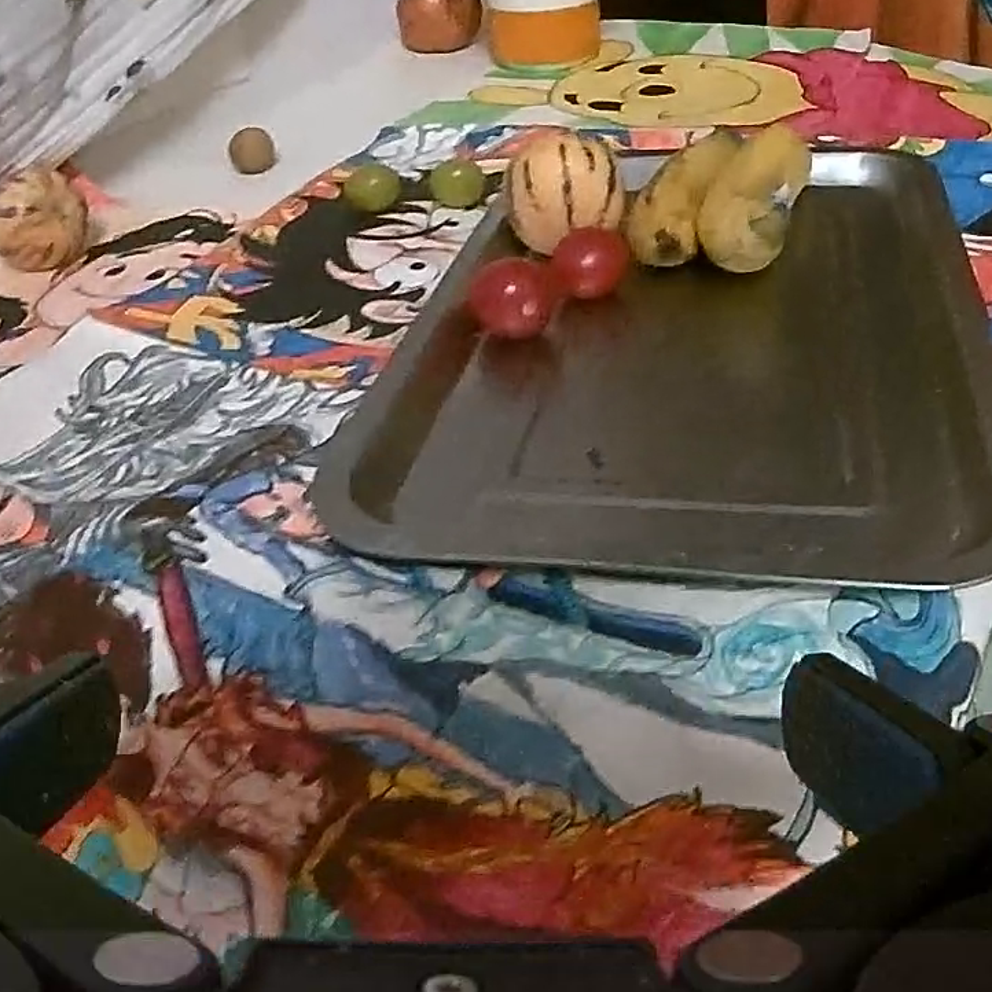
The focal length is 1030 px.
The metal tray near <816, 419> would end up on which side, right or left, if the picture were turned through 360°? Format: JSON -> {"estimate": "right"}
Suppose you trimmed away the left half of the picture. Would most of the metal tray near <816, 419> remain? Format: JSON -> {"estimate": "yes"}
